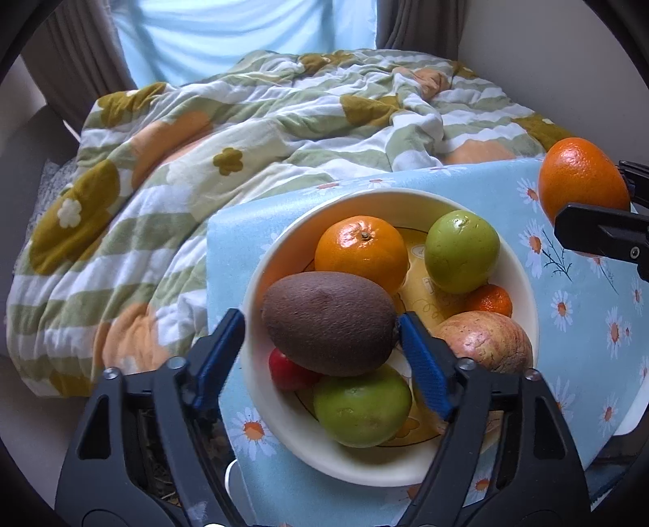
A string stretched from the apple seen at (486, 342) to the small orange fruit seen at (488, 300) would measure 6 centimetres.
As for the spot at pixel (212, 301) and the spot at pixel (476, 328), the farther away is the spot at pixel (212, 301).
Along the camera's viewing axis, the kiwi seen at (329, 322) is 10 centimetres out.
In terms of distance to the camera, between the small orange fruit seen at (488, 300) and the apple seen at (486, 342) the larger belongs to the small orange fruit.
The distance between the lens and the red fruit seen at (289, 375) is 12 centimetres.
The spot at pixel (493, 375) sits 6 centimetres from the camera.
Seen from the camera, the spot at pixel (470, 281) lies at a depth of 14 centimetres.
